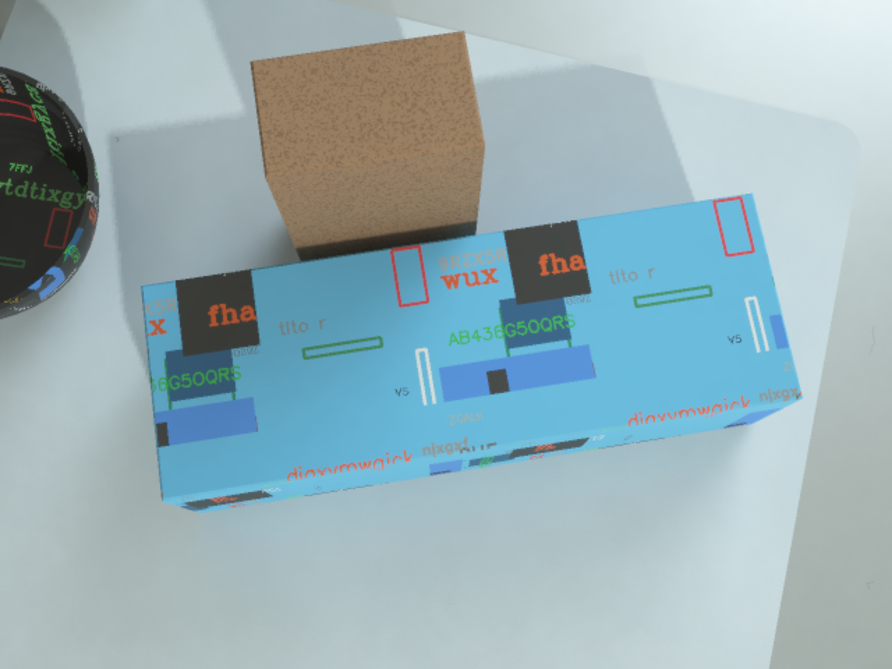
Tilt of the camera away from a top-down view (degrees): 14 deg
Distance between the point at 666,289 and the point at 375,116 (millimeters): 114 millimetres
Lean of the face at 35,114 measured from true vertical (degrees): 19 deg
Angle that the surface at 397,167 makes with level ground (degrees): 90 deg
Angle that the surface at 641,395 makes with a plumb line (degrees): 90 deg
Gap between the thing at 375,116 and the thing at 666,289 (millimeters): 6 millimetres
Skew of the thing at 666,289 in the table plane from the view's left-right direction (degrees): 9 deg
